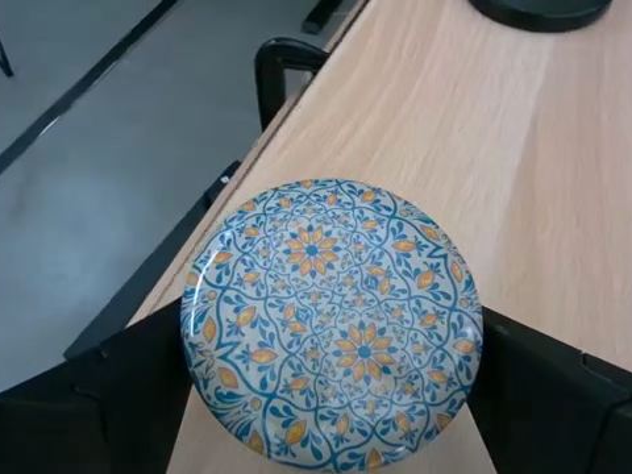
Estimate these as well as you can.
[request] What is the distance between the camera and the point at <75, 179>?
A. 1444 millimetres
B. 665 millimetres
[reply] A
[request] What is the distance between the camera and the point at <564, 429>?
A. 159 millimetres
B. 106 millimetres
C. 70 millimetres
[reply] C
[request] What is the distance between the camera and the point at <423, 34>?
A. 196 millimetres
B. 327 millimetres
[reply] A
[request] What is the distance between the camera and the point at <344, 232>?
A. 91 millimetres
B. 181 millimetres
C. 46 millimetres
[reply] A
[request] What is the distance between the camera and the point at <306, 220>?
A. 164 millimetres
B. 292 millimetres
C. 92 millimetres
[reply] C
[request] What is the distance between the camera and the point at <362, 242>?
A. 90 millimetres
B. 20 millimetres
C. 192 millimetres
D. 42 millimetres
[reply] A
